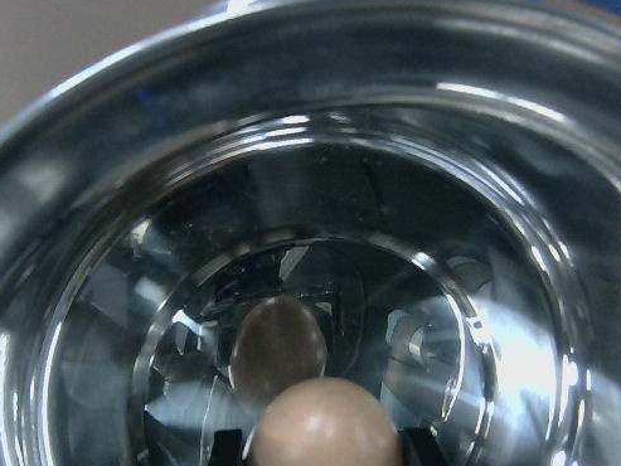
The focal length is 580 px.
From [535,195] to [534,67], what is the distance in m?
0.064

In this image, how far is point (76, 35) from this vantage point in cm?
21.9

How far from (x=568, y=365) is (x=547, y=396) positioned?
1.3 centimetres

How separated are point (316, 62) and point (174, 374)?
12.6 cm

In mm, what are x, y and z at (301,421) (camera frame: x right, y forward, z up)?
(-2, 139, -45)

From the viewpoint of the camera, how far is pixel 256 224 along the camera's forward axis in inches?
7.88

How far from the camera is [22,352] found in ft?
0.556

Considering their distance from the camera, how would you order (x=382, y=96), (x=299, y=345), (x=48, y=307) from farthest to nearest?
(x=299, y=345) → (x=48, y=307) → (x=382, y=96)

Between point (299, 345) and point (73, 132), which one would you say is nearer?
point (73, 132)

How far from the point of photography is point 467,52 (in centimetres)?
12.3

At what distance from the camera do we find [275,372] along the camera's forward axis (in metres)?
0.194

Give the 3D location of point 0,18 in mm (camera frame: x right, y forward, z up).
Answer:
(-116, 213, 80)

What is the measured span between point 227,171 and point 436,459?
0.338ft

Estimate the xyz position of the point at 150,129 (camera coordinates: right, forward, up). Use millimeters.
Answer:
(-31, 114, 20)

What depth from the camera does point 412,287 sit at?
213 mm

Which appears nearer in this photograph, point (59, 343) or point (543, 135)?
point (543, 135)

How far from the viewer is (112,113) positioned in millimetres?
106

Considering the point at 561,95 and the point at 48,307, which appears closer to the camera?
the point at 561,95

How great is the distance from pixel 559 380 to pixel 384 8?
0.147 m

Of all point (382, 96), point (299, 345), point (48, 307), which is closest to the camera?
point (382, 96)

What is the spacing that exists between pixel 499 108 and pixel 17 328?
0.142 metres

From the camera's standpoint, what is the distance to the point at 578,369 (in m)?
0.198

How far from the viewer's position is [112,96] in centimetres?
10.3
